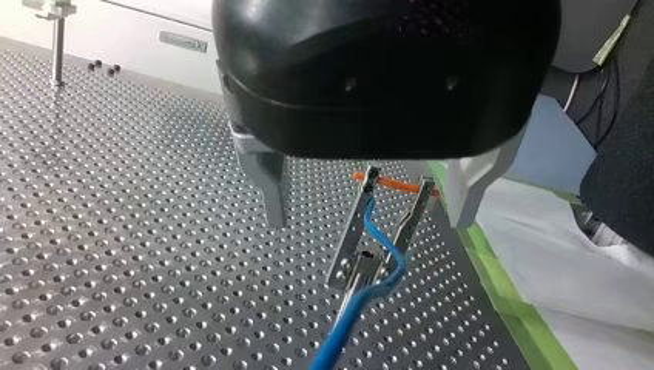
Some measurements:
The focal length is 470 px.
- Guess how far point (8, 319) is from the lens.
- 0.279 metres
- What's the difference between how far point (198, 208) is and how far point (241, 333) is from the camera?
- 0.131 metres
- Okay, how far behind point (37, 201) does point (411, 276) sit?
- 0.066 metres
